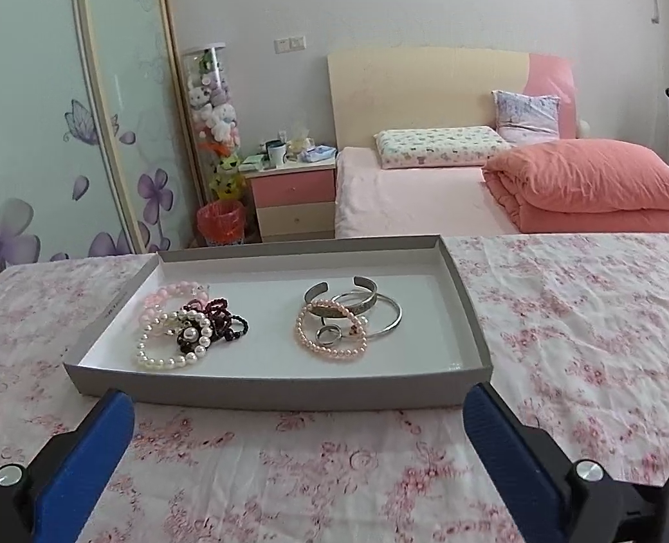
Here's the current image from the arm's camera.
1. distance pixel (40,277) and pixel (126,534)
Give it in millimetres.
Estimated: 492 millimeters.
2. distance pixel (211,333) and pixel (108,118)
Give it in millimetres.
Estimated: 1480 millimeters.
3. distance pixel (217,69) and pixel (492,256)
Give it in millimetres.
Estimated: 1975 millimeters.
4. camera to pixel (211,333) distance pls
Give it in millimetres.
Estimated at 335 millimeters.
